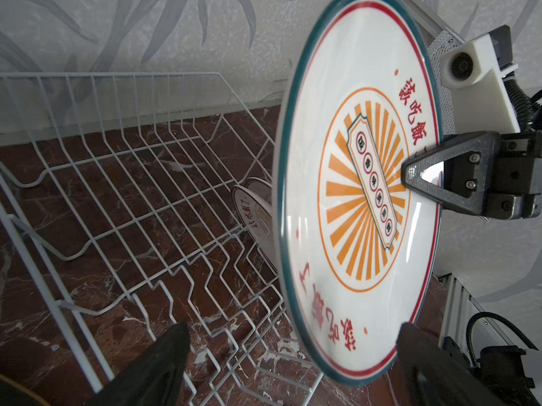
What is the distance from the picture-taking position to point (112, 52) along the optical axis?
15.27 inches

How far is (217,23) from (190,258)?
0.410 m

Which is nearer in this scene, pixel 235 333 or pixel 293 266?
pixel 293 266

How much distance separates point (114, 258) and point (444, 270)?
0.819 metres

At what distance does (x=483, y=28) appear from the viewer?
451 mm

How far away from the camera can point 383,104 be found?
0.140m

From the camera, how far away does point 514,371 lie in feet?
1.085

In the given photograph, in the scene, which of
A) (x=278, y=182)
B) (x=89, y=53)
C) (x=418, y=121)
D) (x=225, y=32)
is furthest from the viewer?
(x=225, y=32)

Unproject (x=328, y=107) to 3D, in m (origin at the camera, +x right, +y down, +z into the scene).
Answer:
(0.025, -0.039, 0.099)

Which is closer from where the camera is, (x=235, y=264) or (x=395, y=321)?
(x=395, y=321)

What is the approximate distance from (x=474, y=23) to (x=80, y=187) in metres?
0.788

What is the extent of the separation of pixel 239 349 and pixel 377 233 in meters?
0.275

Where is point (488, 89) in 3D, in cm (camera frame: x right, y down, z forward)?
(18.5, -9.0, 18.0)

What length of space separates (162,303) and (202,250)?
3.40 inches

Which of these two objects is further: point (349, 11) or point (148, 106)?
point (148, 106)

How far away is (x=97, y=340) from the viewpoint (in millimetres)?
280

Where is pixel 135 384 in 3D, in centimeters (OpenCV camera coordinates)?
(-3.8, 4.8, 7.0)

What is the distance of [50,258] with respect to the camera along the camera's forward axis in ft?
0.996

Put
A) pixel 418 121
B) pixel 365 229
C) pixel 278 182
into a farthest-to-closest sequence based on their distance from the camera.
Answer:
pixel 418 121 > pixel 365 229 > pixel 278 182

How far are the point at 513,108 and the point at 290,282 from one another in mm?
246

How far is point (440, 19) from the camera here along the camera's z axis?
47.2 centimetres

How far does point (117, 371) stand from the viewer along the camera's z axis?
273 mm

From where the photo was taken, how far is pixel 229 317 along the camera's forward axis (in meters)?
0.346
